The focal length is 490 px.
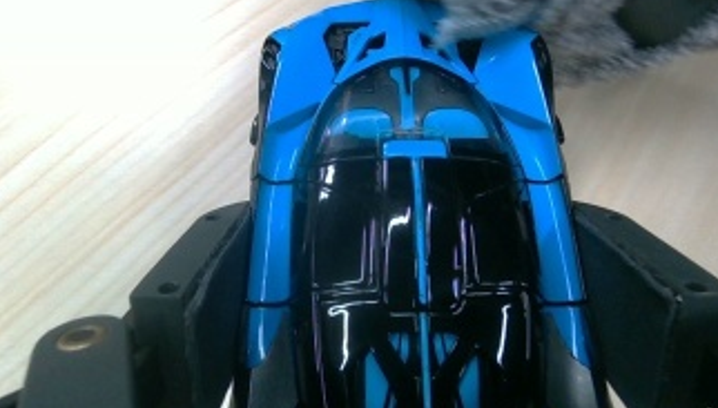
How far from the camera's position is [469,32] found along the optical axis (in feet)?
0.316

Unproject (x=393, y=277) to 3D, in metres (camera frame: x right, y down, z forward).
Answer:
(0.005, 0.011, 0.072)

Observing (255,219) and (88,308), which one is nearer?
(255,219)

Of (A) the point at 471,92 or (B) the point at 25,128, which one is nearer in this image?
(A) the point at 471,92

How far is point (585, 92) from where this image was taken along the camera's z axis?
0.198m

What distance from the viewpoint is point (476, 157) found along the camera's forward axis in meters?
0.082

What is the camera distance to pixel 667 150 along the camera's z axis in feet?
0.609

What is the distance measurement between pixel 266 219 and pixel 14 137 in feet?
0.502

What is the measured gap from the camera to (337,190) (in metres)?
0.080

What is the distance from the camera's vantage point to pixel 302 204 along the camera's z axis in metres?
0.085

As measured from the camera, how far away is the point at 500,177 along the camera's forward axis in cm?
8.2

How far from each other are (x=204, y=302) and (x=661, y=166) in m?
0.181

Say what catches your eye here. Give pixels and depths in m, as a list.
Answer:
- toy car (406, 259): 0.072 m

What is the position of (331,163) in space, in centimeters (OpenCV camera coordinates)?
(-0.5, -0.7, 8.3)

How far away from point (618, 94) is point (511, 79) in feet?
0.428

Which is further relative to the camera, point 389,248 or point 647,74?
point 647,74

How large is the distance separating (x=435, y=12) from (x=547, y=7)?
1.15 inches

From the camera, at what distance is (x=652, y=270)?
0.066 meters
